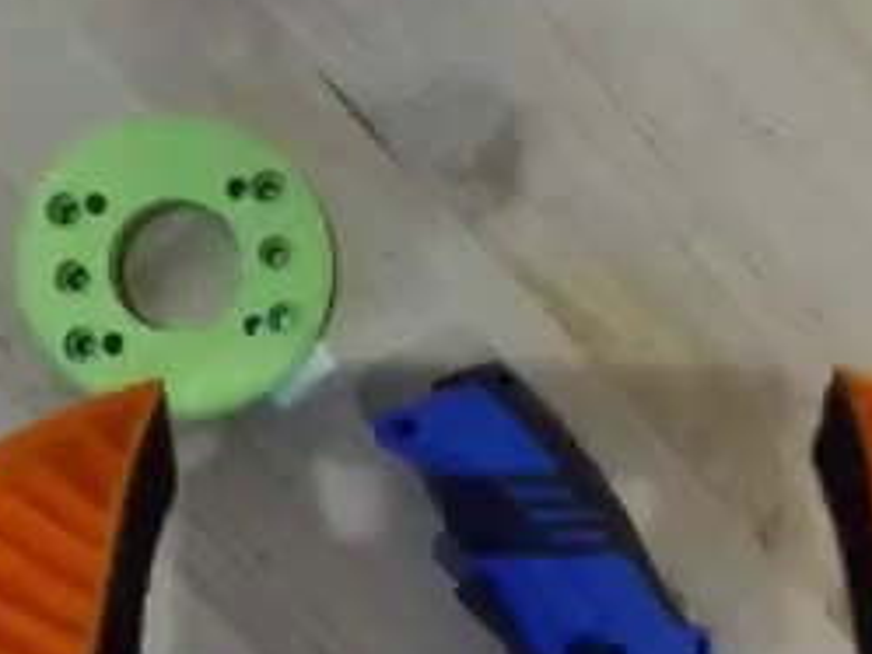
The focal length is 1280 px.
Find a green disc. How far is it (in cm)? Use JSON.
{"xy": [152, 166], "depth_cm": 36.5}
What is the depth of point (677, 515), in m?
0.407
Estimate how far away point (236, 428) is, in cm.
38.7
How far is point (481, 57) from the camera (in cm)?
40.0
